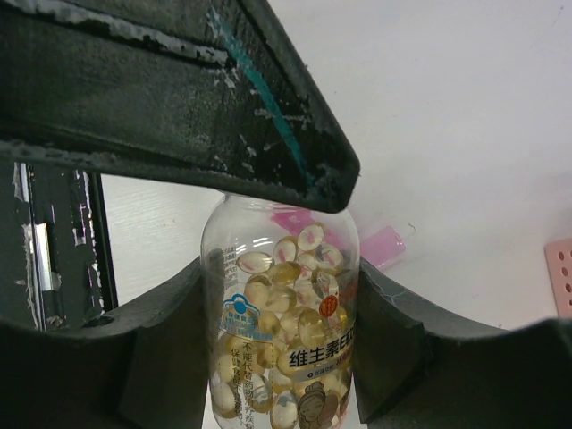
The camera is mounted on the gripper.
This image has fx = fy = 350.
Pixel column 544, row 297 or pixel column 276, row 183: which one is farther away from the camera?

Pixel column 544, row 297.

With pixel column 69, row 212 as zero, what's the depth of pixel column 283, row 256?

-27.1 cm.

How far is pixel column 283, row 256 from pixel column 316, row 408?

4.6 cm.

